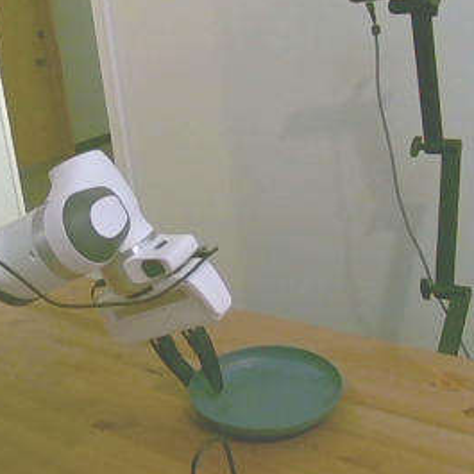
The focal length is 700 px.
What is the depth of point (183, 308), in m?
0.856
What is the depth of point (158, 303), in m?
0.881
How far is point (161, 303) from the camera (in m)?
0.874
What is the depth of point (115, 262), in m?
0.855
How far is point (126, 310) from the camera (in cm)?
92.1
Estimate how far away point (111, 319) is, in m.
0.941
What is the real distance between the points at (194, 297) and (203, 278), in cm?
2.7
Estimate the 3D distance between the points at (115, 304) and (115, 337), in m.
0.055
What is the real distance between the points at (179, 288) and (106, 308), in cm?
13.6
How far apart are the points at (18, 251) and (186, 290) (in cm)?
20.4
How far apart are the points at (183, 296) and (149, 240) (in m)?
0.080
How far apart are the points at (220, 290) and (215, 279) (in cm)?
1.4
